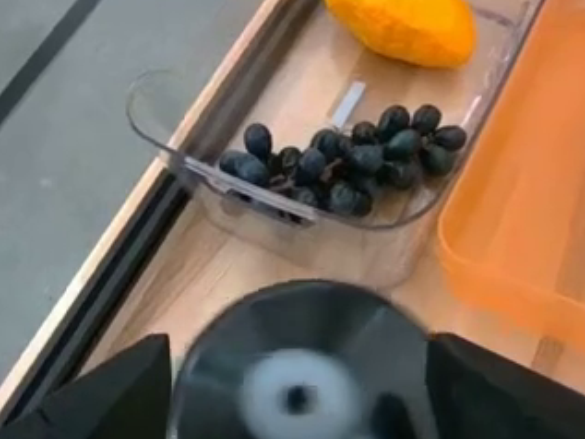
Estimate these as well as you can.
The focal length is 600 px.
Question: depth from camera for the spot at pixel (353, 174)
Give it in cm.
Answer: roughly 35.5 cm

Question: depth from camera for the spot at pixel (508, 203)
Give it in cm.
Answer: roughly 37.0 cm

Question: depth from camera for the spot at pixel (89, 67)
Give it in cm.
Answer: roughly 167.7 cm

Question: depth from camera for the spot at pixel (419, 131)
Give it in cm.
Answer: roughly 37.6 cm

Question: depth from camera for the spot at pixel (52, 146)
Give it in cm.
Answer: roughly 155.3 cm

